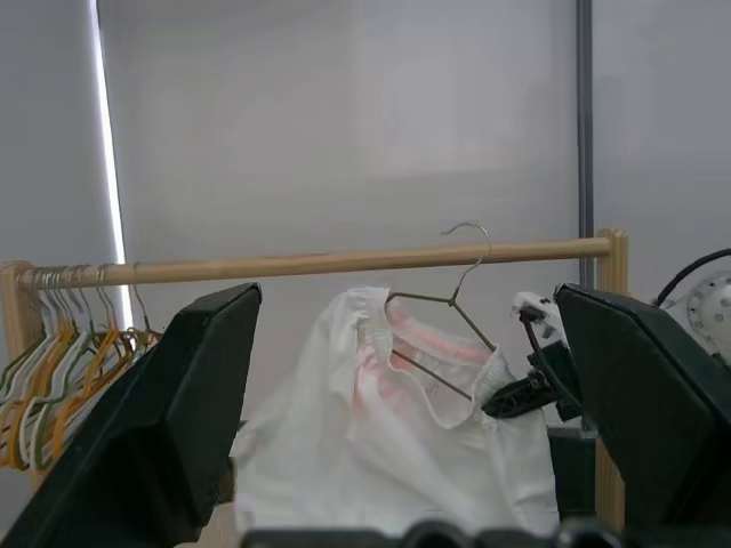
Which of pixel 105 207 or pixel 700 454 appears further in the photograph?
pixel 105 207

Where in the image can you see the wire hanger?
[454, 301]

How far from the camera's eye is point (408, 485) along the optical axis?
0.49 m

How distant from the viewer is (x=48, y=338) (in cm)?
62.3

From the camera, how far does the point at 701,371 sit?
0.07 metres

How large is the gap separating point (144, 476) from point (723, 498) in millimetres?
82

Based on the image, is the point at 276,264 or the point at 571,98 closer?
the point at 276,264

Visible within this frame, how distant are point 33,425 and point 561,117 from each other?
40.29 inches

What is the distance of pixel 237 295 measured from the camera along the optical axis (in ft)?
0.30

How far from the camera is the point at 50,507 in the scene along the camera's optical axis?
52 millimetres

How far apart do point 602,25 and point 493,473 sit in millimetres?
876

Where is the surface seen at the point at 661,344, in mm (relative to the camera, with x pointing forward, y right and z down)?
(71, 47, 11)

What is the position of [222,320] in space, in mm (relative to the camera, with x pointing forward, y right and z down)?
(79, -25, 8)

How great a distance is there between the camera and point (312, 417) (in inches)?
20.58

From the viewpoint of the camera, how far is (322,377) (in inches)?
20.68

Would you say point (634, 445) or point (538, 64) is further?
point (538, 64)

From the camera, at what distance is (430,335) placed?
1.724ft

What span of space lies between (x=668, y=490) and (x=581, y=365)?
0.03 m
